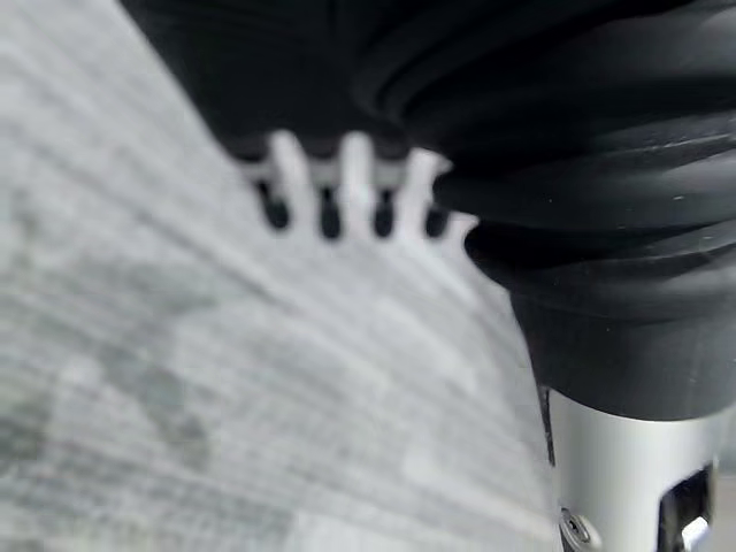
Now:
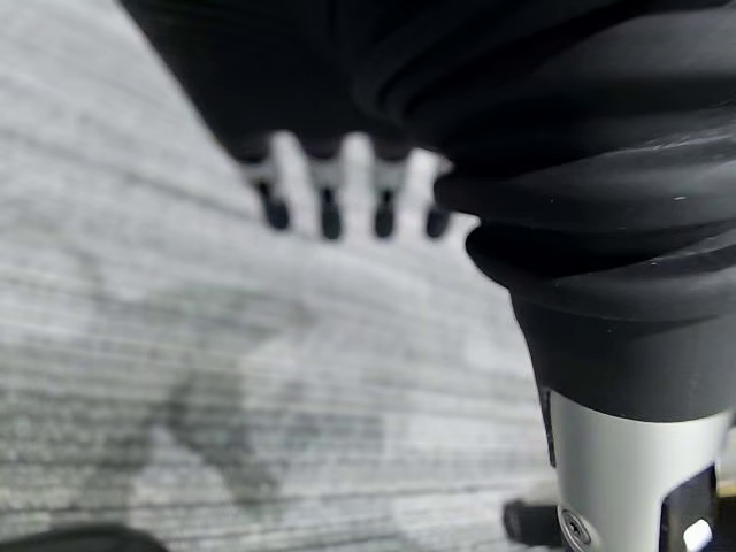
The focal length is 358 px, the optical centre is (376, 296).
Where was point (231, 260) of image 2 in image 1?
[207, 317]
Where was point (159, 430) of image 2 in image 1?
[68, 478]
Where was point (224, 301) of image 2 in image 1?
[184, 358]
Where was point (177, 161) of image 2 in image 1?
[195, 210]
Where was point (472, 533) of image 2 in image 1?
out of view
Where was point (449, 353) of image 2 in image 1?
[383, 458]
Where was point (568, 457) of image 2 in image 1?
on the gripper
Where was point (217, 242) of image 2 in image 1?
[201, 296]
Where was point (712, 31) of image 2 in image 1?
on the gripper
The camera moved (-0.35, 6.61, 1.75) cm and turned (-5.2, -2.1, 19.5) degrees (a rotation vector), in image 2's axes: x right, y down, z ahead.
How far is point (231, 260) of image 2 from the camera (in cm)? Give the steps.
Match in image 1: (207, 317)
Lens distortion: small
Corrected for the turn = (207, 317) rotated by (5.2, 2.1, -19.5) degrees = (235, 337)
Shift in y = 337 - 260 = 77 px
Pixels from centre = 337 - 296 = 41 px
Depth = (focal length * move down - pixels from centre * move ahead) / shift = (358 * 6.61 - 41 * 1.75) / 77 = (2366.38 - 71.75) / 77 = 2294.63 / 77 = 29.8 cm
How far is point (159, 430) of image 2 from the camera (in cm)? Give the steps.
Match in image 1: (68, 478)
Lens distortion: small
Corrected for the turn = (68, 478) rotated by (5.2, 2.1, -19.5) degrees = (171, 517)
Shift in y = 517 - 430 = 87 px
Pixels from centre = 517 - 296 = 221 px
Depth = (focal length * move down - pixels from centre * move ahead) / shift = (358 * 6.61 - 221 * 1.75) / 87 = (2366.38 - 386.75) / 87 = 1979.63 / 87 = 22.8 cm
